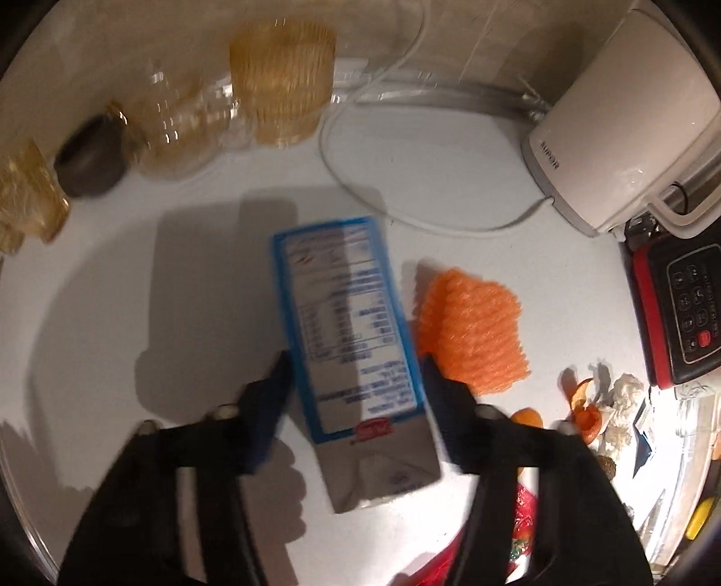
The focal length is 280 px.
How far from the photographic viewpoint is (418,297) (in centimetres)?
16.6

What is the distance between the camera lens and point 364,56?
0.18m

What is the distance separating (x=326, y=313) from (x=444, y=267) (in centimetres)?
10.7

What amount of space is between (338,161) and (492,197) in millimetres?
130

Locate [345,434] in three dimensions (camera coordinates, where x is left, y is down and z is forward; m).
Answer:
(0.003, 0.044, 0.079)

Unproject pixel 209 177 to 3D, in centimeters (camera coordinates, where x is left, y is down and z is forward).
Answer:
(10.8, -8.5, 17.1)

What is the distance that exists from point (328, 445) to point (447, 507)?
118 mm

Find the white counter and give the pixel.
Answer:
(113,316)

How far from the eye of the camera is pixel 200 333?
0.459 feet

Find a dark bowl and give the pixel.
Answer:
(90, 158)

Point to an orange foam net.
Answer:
(473, 334)

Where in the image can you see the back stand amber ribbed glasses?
(284,77)

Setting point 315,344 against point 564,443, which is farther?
point 315,344

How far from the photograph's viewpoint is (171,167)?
159mm

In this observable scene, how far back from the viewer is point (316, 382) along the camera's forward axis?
8.8cm

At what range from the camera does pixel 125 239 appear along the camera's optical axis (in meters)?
0.15

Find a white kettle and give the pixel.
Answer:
[622,126]

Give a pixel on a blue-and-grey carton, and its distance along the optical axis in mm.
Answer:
[356, 361], 94 mm

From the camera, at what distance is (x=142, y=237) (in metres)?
0.15

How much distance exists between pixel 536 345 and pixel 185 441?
21.2cm

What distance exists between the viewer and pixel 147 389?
123mm

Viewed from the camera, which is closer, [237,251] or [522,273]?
[237,251]

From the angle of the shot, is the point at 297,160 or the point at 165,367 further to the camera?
the point at 297,160
